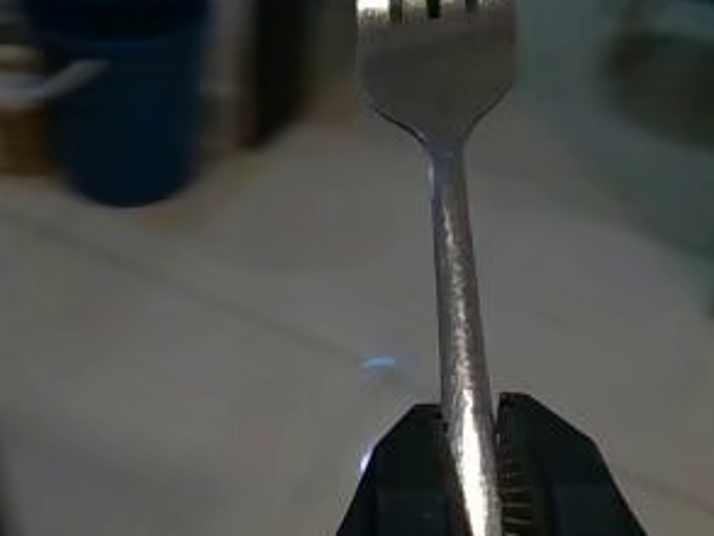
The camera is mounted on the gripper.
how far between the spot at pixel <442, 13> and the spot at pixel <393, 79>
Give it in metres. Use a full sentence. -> The vector from the spot at pixel <442, 13> to the spot at pixel <393, 79> has a length of 0.011 m.
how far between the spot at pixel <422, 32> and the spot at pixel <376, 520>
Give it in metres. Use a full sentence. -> The vector from the spot at pixel <422, 32> to the spot at pixel <376, 520> has a length of 0.074 m.
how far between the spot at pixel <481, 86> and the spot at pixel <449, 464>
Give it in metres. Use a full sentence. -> The vector from the spot at pixel <481, 86> to the spot at pixel <449, 464> has a length of 0.062 m.
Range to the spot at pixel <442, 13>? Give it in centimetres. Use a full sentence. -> Along the camera's viewing axis, the spot at pixel <442, 13> is 13.2 cm out.
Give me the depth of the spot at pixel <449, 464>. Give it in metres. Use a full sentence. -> From the viewpoint of this photo, the spot at pixel <449, 464> is 0.088 m away.
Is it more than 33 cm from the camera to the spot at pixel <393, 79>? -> No.
